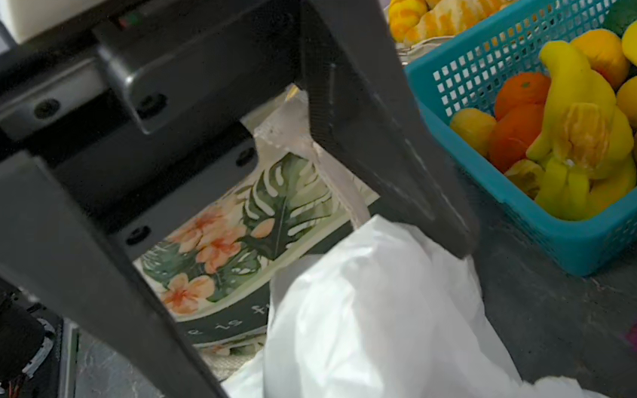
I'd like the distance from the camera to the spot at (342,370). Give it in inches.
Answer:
3.5 inches
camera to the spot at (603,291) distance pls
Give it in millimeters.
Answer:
388 millimeters
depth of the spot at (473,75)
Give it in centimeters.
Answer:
52.3 centimeters
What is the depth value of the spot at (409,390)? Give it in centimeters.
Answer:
8.5 centimeters
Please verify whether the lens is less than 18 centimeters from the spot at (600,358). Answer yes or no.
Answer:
No
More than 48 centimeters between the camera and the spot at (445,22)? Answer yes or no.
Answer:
Yes
